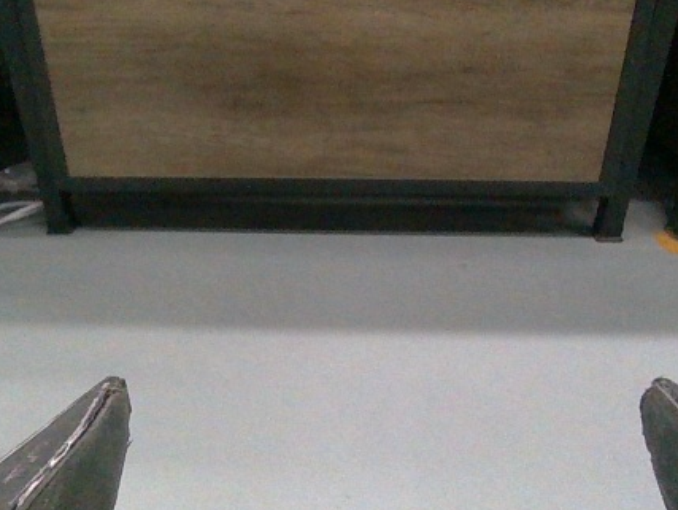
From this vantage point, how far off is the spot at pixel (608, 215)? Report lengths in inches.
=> That's 45.3 in.
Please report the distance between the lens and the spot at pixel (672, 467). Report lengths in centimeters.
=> 9.2 cm, roughly.
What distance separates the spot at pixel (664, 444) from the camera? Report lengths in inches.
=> Roughly 3.7 in from the viewpoint.
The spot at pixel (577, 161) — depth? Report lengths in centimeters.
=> I'd estimate 108.6 cm.
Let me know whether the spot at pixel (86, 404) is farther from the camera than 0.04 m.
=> Yes.
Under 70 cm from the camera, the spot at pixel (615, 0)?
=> No.
